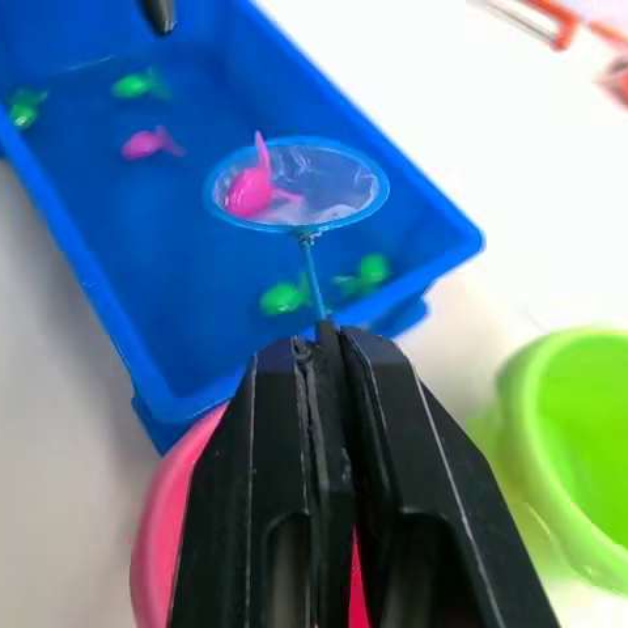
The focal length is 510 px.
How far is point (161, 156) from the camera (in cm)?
34.1
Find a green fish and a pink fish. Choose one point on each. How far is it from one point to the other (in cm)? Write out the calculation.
Green fish: pixel (134, 85), depth ≈ 36.6 cm
Pink fish: pixel (250, 192), depth ≈ 21.6 cm
Difference in the image plane ≈ 14.9 cm
Depth difference = 36.6 - 21.6 = 15.0 cm
Straight-line distance = √(difference in the image plane² + depth difference²) = √(14.9² + 15.0²) = 21.1 cm
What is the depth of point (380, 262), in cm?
31.0
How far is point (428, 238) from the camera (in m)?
0.280
